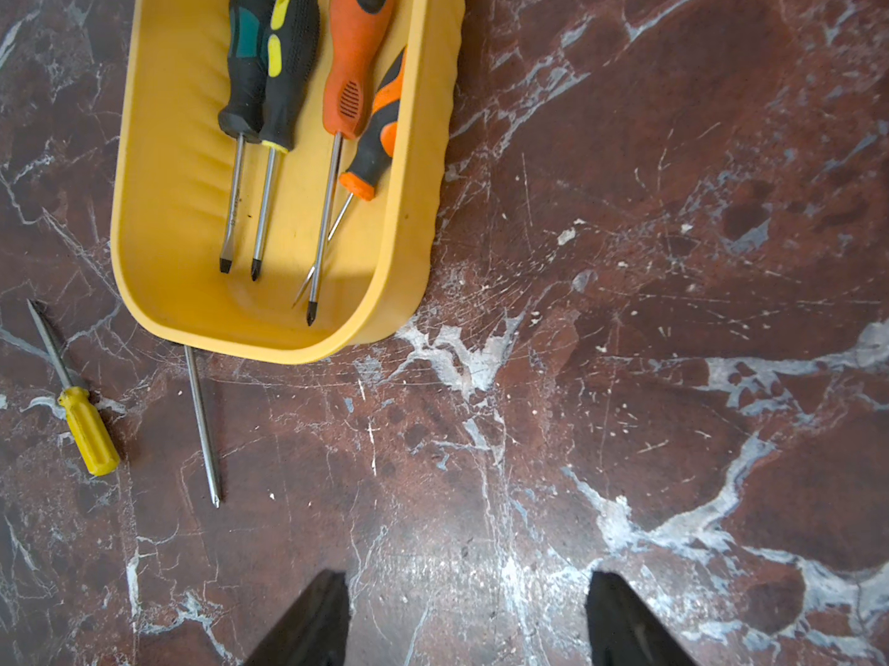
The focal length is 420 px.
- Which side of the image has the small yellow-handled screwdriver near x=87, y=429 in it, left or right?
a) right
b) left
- b) left
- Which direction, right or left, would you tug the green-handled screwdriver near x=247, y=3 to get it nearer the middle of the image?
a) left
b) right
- b) right
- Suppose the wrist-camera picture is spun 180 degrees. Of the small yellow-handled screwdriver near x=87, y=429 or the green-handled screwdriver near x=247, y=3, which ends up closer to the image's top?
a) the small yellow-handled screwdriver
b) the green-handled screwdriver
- a) the small yellow-handled screwdriver
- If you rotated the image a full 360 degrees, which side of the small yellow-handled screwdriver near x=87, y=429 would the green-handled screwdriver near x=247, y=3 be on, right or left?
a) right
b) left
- a) right
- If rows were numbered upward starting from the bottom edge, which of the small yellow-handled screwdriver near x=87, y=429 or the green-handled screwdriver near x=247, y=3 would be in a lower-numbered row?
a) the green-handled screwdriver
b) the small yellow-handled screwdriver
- b) the small yellow-handled screwdriver
